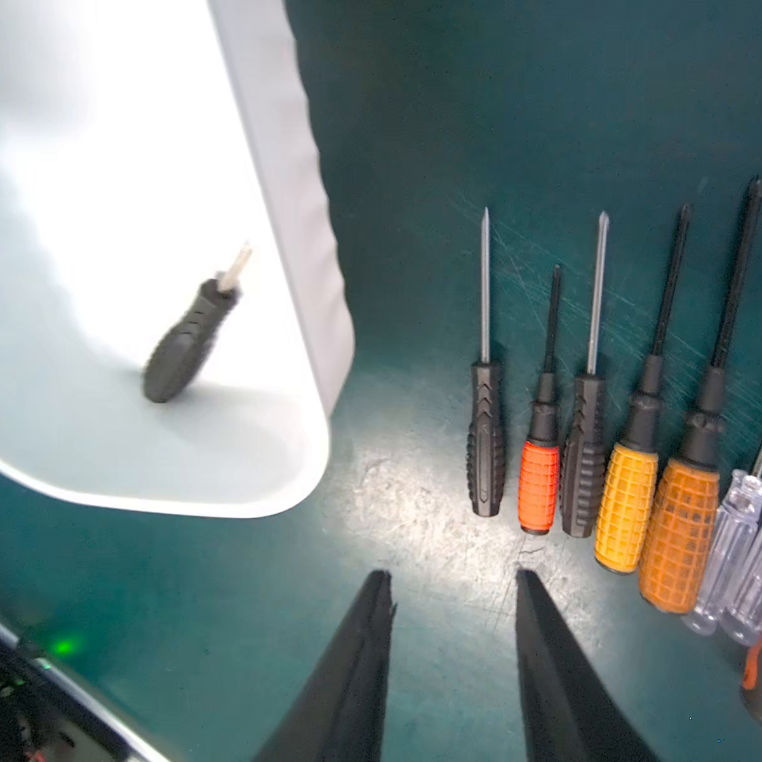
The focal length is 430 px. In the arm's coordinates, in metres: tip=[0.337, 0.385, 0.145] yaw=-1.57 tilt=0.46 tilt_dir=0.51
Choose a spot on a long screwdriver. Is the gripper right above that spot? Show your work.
Long screwdriver: pixel (635, 458)
Going straight down, the gripper lands at: (508, 463)
Error right in the image ≈ 0.057 m
Error up in the image ≈ 0.008 m
Image right, in the arm's axes = (cos(yaw), sin(yaw)) = (cos(-1.57), sin(-1.57)) = (0.001, -1.000)
Image up, in the arm's axes = (-sin(yaw), cos(yaw)) = (1.000, 0.001)
Move = error right · image right + error up · image up = 0.057 · (0.001, -1.000) + 0.008 · (1.000, 0.001) = (0.008, -0.057) m
Goal = tip + move = (0.337, 0.385) + (0.008, -0.057) = (0.345, 0.328) m
Length of the move = √(0.008² + (-0.057)²) = 0.058 m
Lined up (within 0.02 m)? 0.058 ≥ 0.02, so no
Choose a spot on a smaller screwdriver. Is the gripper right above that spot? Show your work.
Smaller screwdriver: pixel (538, 464)
Going straight down, the gripper lands at: (508, 463)
Error right in the image ≈ 0.015 m
Error up in the image ≈ 0.002 m
Image right, in the arm's axes = (cos(yaw), sin(yaw)) = (cos(-1.57), sin(-1.57)) = (0.001, -1.000)
Image up, in the arm's axes = (-sin(yaw), cos(yaw)) = (1.000, 0.001)
Move = error right · image right + error up · image up = 0.015 · (0.001, -1.000) + 0.002 · (1.000, 0.001) = (0.002, -0.015) m
Goal = tip + move = (0.337, 0.385) + (0.002, -0.015) = (0.339, 0.370) m
Length of the move = √(0.002² + (-0.015)²) = 0.015 m
Lined up (within 0.02 m)? 0.015 < 0.02, so yes
